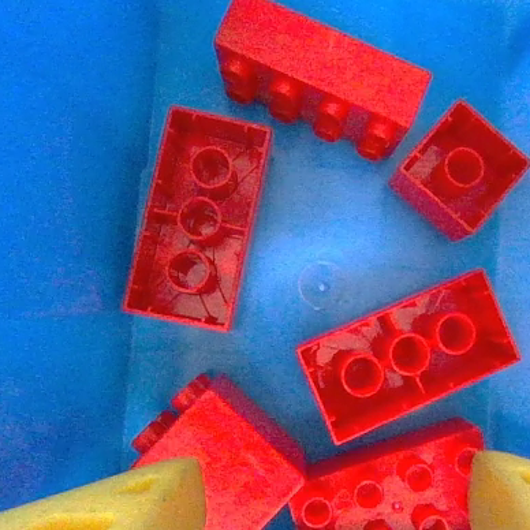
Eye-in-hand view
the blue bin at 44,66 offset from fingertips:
Left: 58 millimetres, up: 65 millimetres, forward: 44 millimetres.
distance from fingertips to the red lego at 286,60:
119 millimetres.
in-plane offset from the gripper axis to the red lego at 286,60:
Left: 14 millimetres, up: 63 millimetres.
